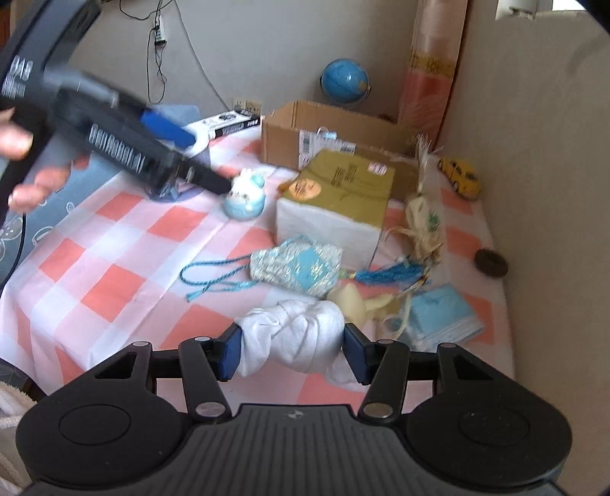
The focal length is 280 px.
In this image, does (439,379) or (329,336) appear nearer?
(439,379)

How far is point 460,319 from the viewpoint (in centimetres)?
20.1

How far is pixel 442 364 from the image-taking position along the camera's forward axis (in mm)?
74

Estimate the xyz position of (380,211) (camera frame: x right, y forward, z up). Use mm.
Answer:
(76, 246, 45)

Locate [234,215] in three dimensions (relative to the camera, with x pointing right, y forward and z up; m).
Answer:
(-0.067, 0.302, 0.050)

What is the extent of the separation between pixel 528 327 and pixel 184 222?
1.285ft

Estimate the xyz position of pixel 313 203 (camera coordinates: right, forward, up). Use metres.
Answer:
(0.015, 0.244, 0.051)

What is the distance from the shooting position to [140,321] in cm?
21.4

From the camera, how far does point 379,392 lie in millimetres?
64

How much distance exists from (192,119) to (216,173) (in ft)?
2.97

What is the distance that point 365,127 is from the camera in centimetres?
43.2

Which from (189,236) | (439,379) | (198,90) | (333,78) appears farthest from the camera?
(198,90)

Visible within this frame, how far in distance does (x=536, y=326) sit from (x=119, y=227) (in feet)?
1.55

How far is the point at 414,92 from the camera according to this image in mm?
728

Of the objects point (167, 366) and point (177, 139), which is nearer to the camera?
point (167, 366)

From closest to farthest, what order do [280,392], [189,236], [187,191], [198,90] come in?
[280,392]
[189,236]
[187,191]
[198,90]

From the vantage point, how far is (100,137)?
105mm

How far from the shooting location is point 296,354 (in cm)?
12.2

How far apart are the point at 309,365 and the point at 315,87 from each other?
138.3 centimetres

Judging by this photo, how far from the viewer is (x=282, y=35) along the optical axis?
3.373ft

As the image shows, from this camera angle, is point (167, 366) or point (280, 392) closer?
point (167, 366)

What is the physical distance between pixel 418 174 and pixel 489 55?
0.44m

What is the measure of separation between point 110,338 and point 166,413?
0.645 ft
